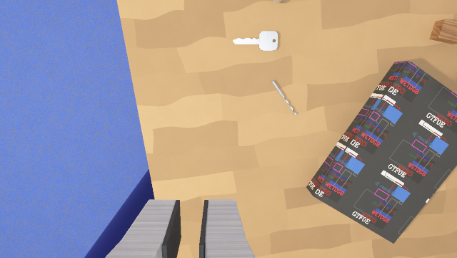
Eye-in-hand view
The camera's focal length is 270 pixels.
How far does the block @ [445, 31] sit from the book @ [392, 153] in cm?

15.1 cm

Can you estimate how far the key @ [262, 41] is from the point at [86, 160] in cm?

111.9 cm

How far from the point at [49, 78] is the point at [378, 116] in cm?

122.5 cm

how far apart the point at [143, 100] and the point at [283, 196]
I need it in cm.

22.1 cm

Estimate the camera's range to the book @ [392, 153]. I need it in cm.

32.6 cm

Nearer to camera: the point at [86, 221], or the key @ [262, 41]?

The key @ [262, 41]

Depth of the block @ [445, 31] from the viewer in cm?

31.1 cm

the depth at the point at [101, 147] in cm?

117.4 cm

